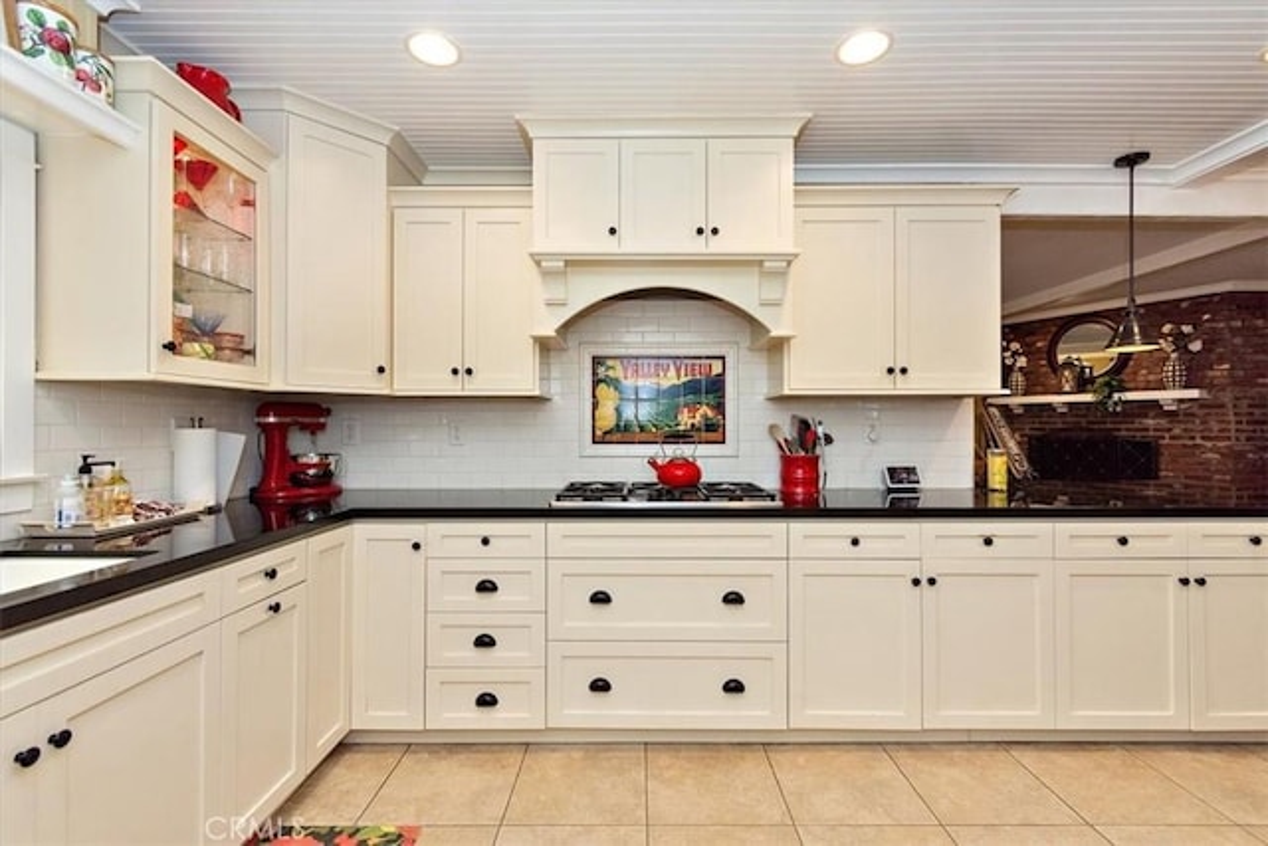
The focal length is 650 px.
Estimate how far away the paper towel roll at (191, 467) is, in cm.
230.7
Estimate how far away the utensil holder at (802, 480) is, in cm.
281.4
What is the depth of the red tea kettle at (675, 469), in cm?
280.1
